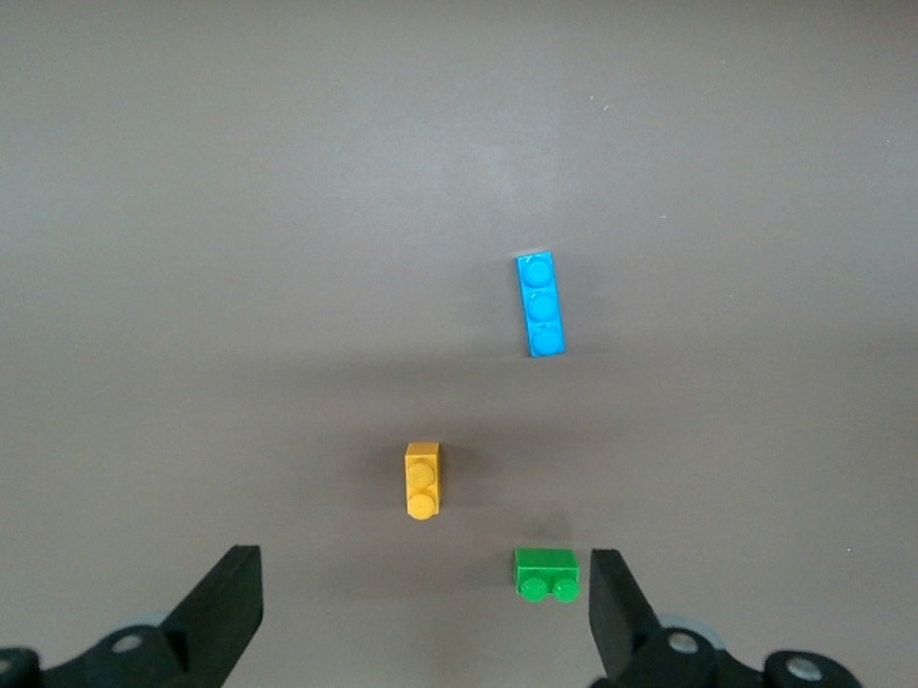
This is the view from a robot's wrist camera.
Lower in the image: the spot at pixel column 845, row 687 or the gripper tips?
the spot at pixel column 845, row 687
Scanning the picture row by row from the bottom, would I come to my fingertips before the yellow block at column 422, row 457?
yes
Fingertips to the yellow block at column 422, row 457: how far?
38.0 cm
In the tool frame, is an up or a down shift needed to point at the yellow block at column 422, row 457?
down
